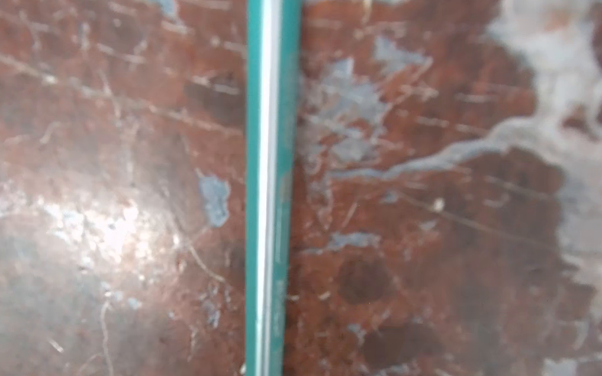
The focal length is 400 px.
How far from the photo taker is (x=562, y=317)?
0.077m

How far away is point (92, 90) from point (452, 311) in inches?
2.84

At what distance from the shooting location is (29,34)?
59mm

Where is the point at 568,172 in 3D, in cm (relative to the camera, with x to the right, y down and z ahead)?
(4.2, -0.2, 6.9)

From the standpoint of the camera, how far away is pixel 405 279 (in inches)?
2.90

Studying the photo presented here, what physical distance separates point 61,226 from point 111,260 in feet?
0.034

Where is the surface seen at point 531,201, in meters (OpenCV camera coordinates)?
(0.037, 0.003, 0.070)

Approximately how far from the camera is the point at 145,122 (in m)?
0.064

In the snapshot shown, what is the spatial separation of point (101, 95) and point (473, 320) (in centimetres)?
7.5

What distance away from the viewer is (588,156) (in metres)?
0.068

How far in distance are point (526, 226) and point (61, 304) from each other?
8.7cm

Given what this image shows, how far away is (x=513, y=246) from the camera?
0.238 ft

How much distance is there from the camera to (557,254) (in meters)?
0.073

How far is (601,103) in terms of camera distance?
0.217 feet

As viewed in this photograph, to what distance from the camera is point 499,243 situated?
0.072 meters

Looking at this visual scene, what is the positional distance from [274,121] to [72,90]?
0.106ft

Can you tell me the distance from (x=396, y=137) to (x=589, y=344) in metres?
0.054

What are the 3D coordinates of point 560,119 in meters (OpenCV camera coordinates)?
(0.038, -0.009, 0.067)
